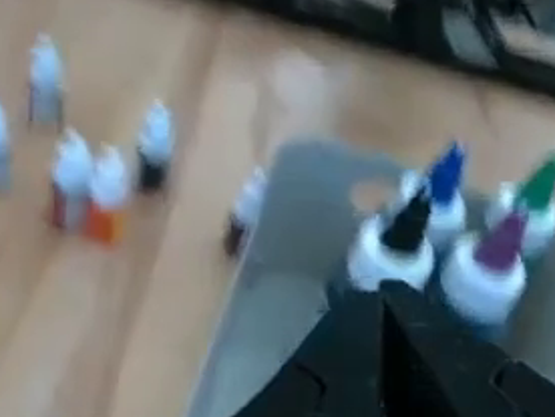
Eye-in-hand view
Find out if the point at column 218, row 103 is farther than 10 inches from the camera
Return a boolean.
True
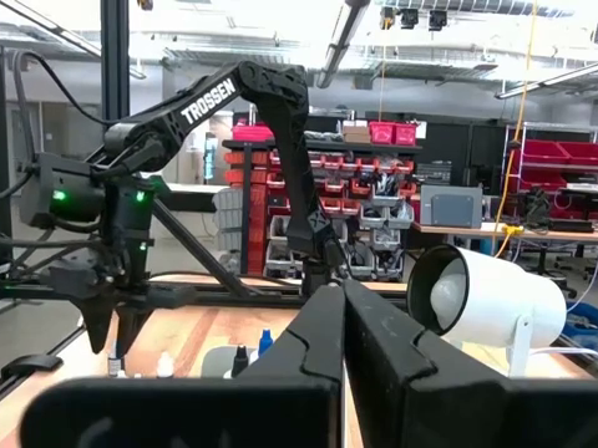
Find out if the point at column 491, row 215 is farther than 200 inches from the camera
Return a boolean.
False
